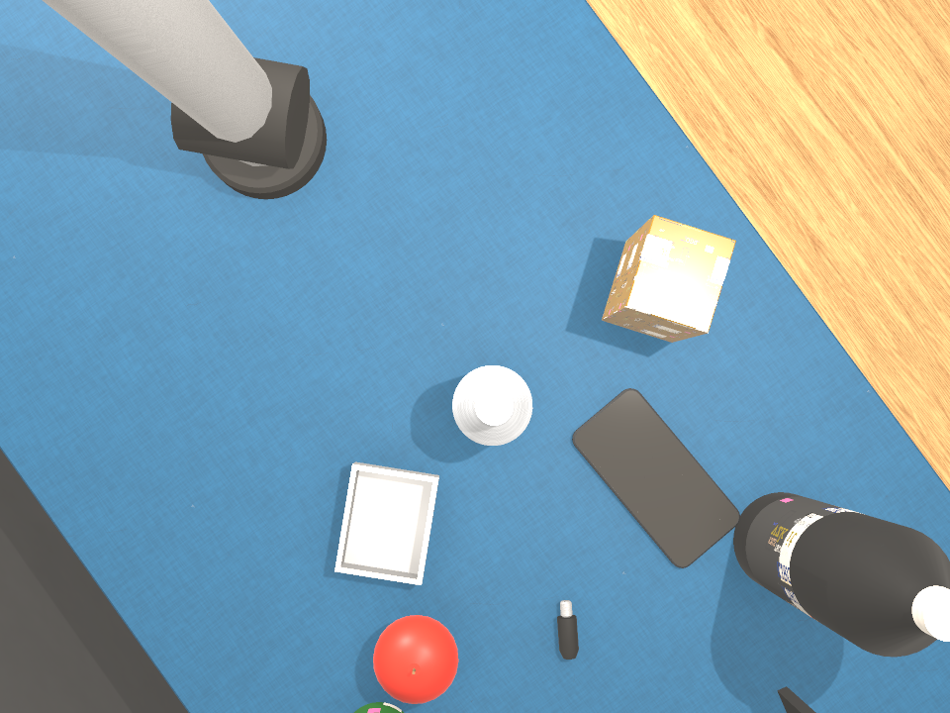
the tray at pixel (387, 523) distance from lens (mm): 899
spatial distance the box at pixel (669, 280) to the phone at pixel (656, 477) (mm): 207
the phone at pixel (656, 477) depth value (mm): 898
straight-line distance the bottle at pixel (492, 405) to the tray at pixel (387, 523) (mm): 194
3D distance between point (286, 91) and point (877, 136) (mm): 1403
depth to the bottle at pixel (492, 405) (mm): 769
